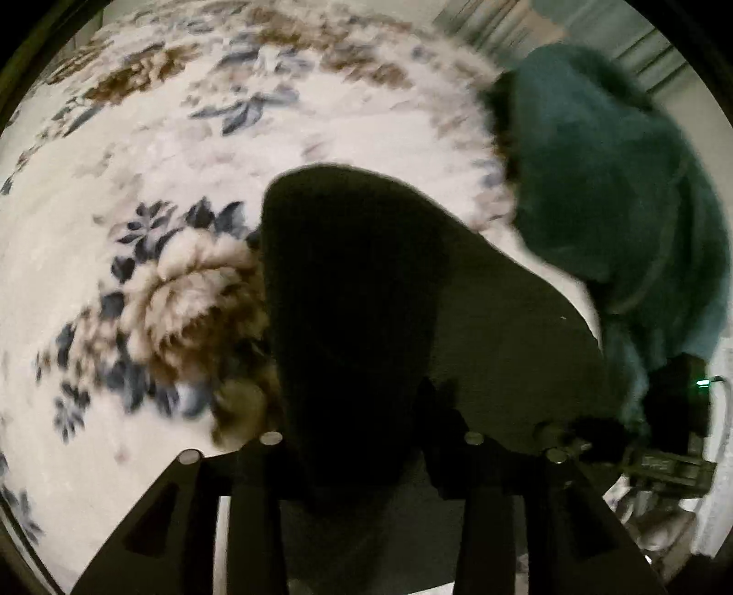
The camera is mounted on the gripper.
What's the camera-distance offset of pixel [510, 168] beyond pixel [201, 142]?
The range offset of pixel [510, 168] beyond pixel [201, 142] is 13.7cm.
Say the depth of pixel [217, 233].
Pixel [217, 233] appears at a camera distance of 16.5cm.
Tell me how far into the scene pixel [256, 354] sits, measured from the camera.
In camera coordinates, pixel [256, 354] has a depth of 15.5cm.
